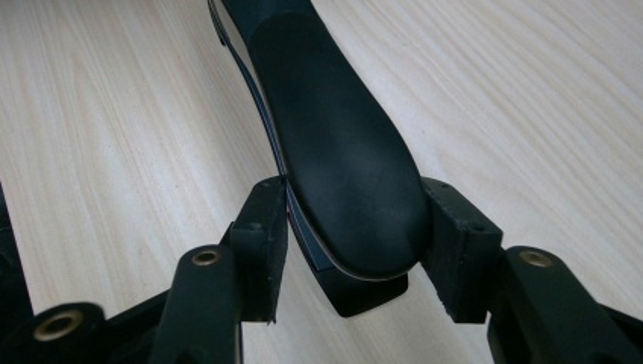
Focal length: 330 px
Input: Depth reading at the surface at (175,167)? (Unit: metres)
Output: 0.202 m.
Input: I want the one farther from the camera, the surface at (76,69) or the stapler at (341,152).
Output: The surface at (76,69).
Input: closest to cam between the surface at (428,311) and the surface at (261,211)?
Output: The surface at (261,211).
